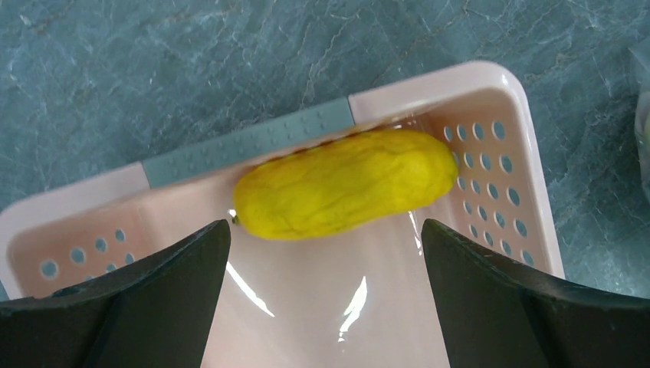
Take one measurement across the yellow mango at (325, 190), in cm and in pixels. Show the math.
Physical span ≈ 11.6 cm
Opposite edges: (237, 217), (450, 152)
Span in pixels = √((450 - 237)² + (217 - 152)²) = 223 px
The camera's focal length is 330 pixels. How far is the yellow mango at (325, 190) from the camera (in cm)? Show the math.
Depth = focal length × physical span / span in pixels = 330 × 11.6 / 223 = 17.2 cm
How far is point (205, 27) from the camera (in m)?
0.192
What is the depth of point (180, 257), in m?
0.098
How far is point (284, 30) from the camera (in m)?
0.195
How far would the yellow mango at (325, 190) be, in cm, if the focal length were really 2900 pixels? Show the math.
Depth = focal length × physical span / span in pixels = 2900 × 11.6 / 223 = 150.9 cm
